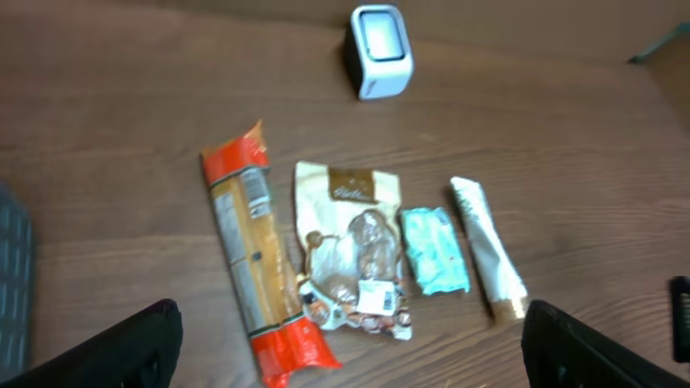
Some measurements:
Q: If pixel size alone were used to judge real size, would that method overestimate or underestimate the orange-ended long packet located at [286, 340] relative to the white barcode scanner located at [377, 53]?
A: Overestimate
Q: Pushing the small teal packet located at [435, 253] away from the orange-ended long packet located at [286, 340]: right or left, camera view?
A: Right
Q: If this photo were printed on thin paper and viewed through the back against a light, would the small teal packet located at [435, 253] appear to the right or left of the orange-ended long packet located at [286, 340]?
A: Left
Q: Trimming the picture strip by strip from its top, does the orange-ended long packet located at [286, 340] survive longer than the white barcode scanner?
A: Yes
